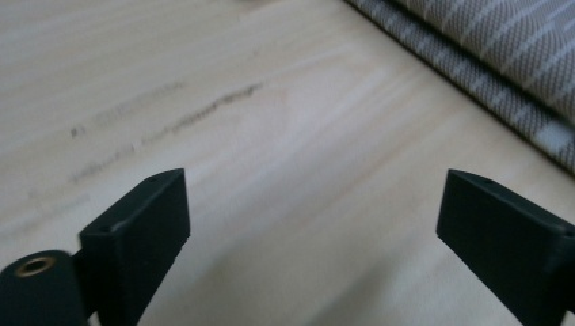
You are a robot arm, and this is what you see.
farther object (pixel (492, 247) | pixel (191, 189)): Pixel (191, 189).
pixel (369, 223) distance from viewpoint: 12.8 cm.
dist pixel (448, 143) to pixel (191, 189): 12.9 cm.
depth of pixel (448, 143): 15.2 cm.
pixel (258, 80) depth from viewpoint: 16.3 cm.
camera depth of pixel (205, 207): 12.6 cm.
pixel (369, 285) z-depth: 11.5 cm.
